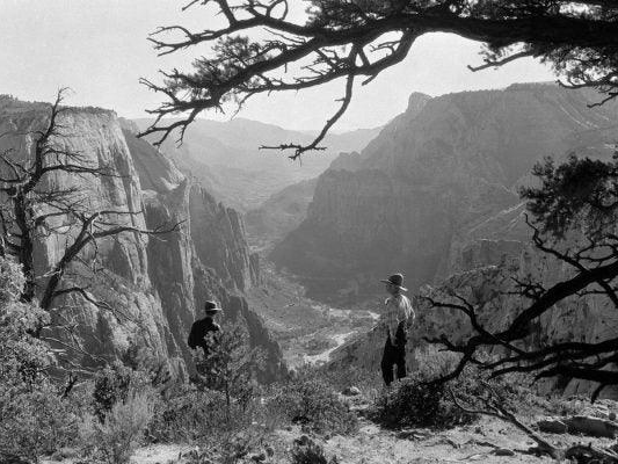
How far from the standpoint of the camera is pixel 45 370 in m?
7.23

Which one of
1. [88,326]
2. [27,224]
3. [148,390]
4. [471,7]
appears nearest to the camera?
[471,7]

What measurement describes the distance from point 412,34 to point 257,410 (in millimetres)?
4026

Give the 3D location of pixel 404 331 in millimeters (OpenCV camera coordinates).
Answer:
(1521, 1585, 8689)

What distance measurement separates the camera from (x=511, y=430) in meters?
6.43

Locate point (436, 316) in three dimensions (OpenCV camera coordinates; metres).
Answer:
(7.25, 4.78, 30.87)

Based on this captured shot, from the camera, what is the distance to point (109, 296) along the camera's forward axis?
53.0 m

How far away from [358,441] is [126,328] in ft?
19.4

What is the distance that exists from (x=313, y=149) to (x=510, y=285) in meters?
28.9

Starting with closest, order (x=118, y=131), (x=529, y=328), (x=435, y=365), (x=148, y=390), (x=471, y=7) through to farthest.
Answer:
(x=529, y=328)
(x=471, y=7)
(x=148, y=390)
(x=435, y=365)
(x=118, y=131)

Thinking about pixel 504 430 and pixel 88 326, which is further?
pixel 88 326

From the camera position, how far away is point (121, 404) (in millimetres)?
5065

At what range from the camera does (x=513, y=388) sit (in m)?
7.55

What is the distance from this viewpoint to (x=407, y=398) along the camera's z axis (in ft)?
22.7

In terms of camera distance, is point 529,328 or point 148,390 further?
point 148,390

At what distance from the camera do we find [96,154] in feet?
219

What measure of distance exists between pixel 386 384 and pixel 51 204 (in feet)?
24.3

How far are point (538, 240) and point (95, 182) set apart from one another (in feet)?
212

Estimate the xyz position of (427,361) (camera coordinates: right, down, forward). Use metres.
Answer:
(1.78, 1.94, 8.17)

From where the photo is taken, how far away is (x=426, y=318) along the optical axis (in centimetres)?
3110

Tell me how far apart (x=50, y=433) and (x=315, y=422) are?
288cm

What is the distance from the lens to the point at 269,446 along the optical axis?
16.2 ft

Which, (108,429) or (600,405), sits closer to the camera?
(108,429)
